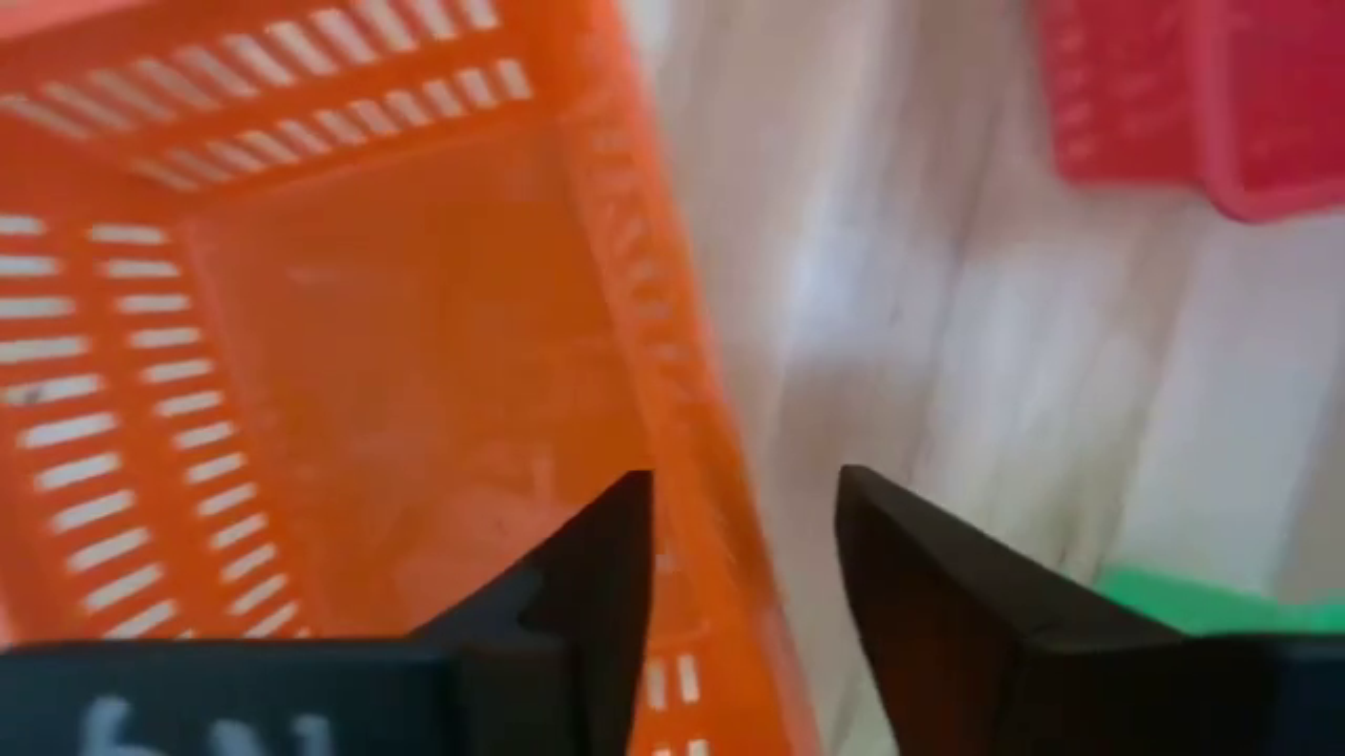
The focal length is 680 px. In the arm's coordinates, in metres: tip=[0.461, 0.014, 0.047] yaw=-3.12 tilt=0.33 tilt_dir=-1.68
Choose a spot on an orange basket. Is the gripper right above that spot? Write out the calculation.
Orange basket: pixel (352, 349)
Spot straight below the gripper: (741, 496)
Offset right in the image ≈ -0.079 m
Offset up in the image ≈ 0.025 m
Image right, in the arm's axes = (cos(yaw), sin(yaw)) = (cos(-3.12), sin(-3.12)) = (-1.000, -0.022)
Image up, in the arm's axes = (-sin(yaw), cos(yaw)) = (0.022, -1.000)
Move = offset right × image right + offset up × image up = -0.079 × (-1.000, -0.022) + 0.025 × (0.022, -1.000) = (0.080, -0.023) m
Goal = tip + move = (0.461, 0.014) + (0.080, -0.023) = (0.541, -0.009) m
Distance to move = √(0.080² + (-0.023)²) = 0.083 m
Lined up (within 0.02 m)? 0.083 ≥ 0.02, so no
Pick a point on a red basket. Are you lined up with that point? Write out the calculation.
Red basket: pixel (1192, 82)
Spot straight below the gripper: (741, 496)
Offset right in the image ≈ 0.067 m
Offset up in the image ≈ 0.065 m
Image right, in the arm's axes = (cos(yaw), sin(yaw)) = (cos(-3.12), sin(-3.12)) = (-1.000, -0.022)
Image up, in the arm's axes = (-sin(yaw), cos(yaw)) = (0.022, -1.000)
Move = offset right × image right + offset up × image up = 0.067 × (-1.000, -0.022) + 0.065 × (0.022, -1.000) = (-0.066, -0.066) m
Goal = tip + move = (0.461, 0.014) + (-0.066, -0.066) = (0.395, -0.052) m
Distance to move = √((-0.066)² + (-0.066)²) = 0.093 m
Lined up (within 0.02 m)? 0.093 ≥ 0.02, so no
